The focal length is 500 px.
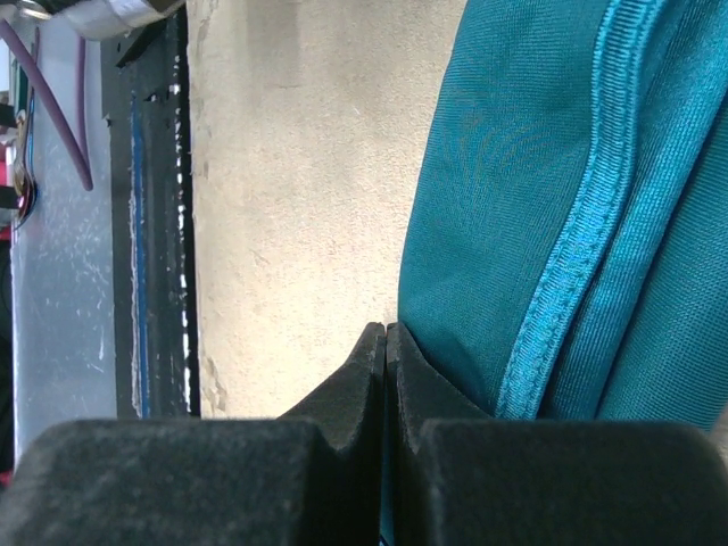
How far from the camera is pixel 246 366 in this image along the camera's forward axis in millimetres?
229

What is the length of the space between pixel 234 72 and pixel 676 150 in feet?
0.673

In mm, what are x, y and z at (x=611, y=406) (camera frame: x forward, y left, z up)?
(94, -49, -26)

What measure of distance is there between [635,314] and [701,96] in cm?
4.0

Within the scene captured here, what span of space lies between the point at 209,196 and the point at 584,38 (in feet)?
0.662

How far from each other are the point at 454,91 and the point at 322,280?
8.5 centimetres

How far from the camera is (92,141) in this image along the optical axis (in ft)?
1.309

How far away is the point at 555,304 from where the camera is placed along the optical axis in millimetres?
96

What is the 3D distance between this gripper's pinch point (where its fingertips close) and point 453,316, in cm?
3.0

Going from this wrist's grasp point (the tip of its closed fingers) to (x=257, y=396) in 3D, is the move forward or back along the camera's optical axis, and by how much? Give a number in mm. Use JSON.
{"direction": "forward", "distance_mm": 71}

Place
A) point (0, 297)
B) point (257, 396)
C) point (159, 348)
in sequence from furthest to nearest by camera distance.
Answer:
point (0, 297) > point (159, 348) > point (257, 396)

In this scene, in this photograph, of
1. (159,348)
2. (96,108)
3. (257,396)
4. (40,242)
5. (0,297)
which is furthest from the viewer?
(0,297)

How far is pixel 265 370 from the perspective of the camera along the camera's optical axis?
21.6 centimetres

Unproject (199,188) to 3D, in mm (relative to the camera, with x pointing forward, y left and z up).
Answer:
(266, 86, 45)

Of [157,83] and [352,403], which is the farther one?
[157,83]

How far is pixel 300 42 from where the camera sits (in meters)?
0.196

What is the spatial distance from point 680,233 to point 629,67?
1.24 inches

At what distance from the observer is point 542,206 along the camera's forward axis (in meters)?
0.105

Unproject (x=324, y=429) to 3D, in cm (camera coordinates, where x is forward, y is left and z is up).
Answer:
(7.2, 0.6, -2.3)

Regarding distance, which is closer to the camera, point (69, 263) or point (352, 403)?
point (352, 403)

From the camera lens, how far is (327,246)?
0.183 metres

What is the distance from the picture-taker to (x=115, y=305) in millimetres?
351

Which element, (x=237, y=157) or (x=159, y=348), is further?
(x=159, y=348)

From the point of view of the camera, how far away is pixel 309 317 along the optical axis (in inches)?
7.49

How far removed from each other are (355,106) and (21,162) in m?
0.571

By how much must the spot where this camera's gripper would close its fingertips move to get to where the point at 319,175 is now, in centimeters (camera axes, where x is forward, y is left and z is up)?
(3.7, 2.3, 5.4)

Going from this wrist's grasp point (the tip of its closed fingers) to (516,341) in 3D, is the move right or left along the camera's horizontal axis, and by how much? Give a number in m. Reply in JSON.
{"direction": "right", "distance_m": 0.025}
